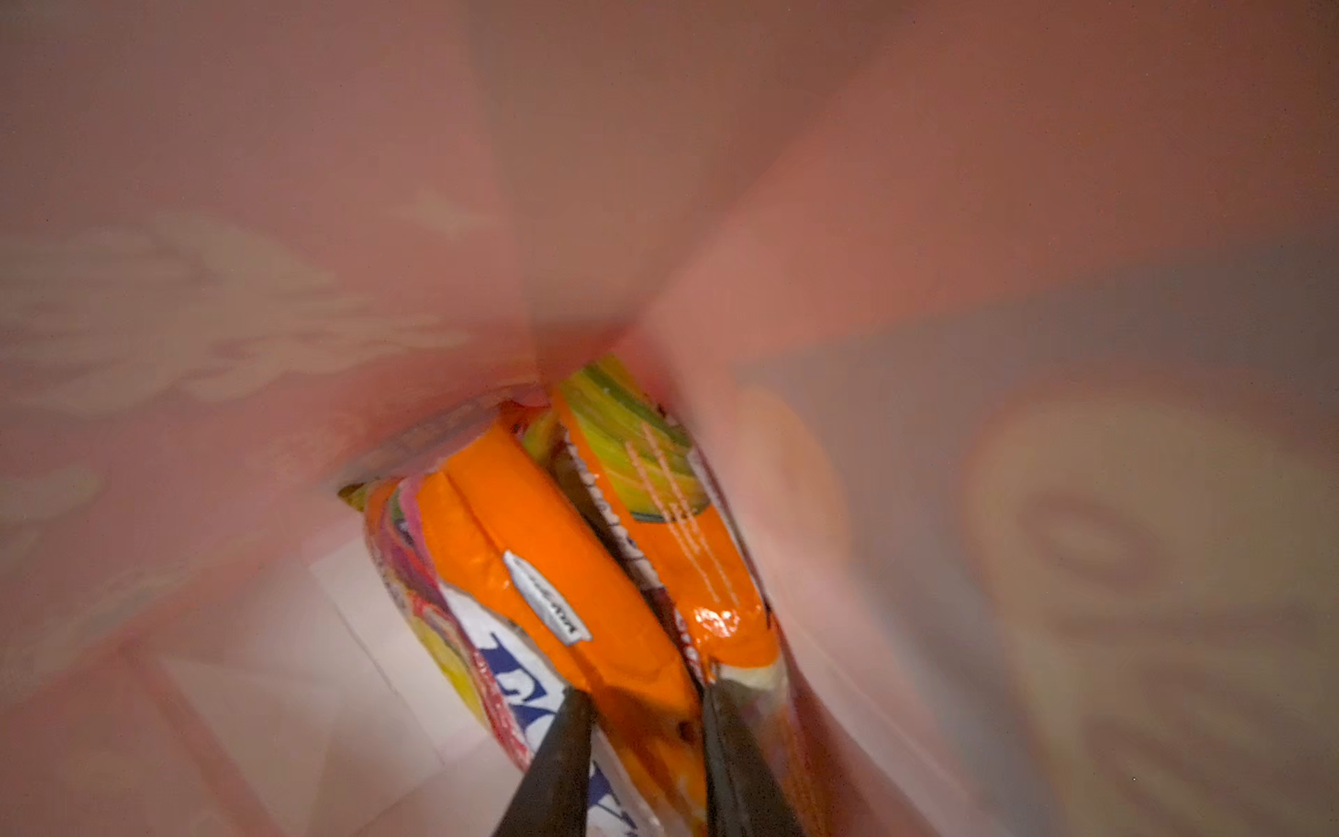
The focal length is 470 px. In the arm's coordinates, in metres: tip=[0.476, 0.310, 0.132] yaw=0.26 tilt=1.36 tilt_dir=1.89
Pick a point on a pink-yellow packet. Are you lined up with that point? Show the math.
Pink-yellow packet: at (449, 652)
Where the gripper would land if it went straight down: (639, 719)
Gap right in the picture ≈ -0.042 m
Gap up in the picture ≈ 0.015 m
Picture right, in the arm's axes = (cos(yaw), sin(yaw)) = (cos(0.26), sin(0.26)) = (0.966, 0.257)
Picture up, in the arm's axes = (-sin(yaw), cos(yaw)) = (-0.257, 0.966)
Move = gap right × picture right + gap up × picture up = -0.042 × (0.966, 0.257) + 0.015 × (-0.257, 0.966) = (-0.044, 0.004) m
New position = tip + move = (0.476, 0.310) + (-0.044, 0.004) = (0.432, 0.314) m
Length of the move = √((-0.044)² + 0.004²) = 0.044 m
Lined up (within 0.02 m)? 0.044 ≥ 0.02, so no
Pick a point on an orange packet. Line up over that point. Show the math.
Orange packet: at (536, 565)
Where the gripper would land if it went straight down: (639, 719)
Gap right in the picture ≈ -0.015 m
Gap up in the picture ≈ 0.019 m
Picture right, in the arm's axes = (cos(yaw), sin(yaw)) = (cos(0.26), sin(0.26)) = (0.966, 0.257)
Picture up, in the arm's axes = (-sin(yaw), cos(yaw)) = (-0.257, 0.966)
Move = gap right × picture right + gap up × picture up = -0.015 × (0.966, 0.257) + 0.019 × (-0.257, 0.966) = (-0.019, 0.014) m
New position = tip + move = (0.476, 0.310) + (-0.019, 0.014) = (0.457, 0.324) m
Length of the move = √((-0.019)² + 0.014²) = 0.024 m
Already lined up (within 0.02 m)? 0.024 ≥ 0.02, so no
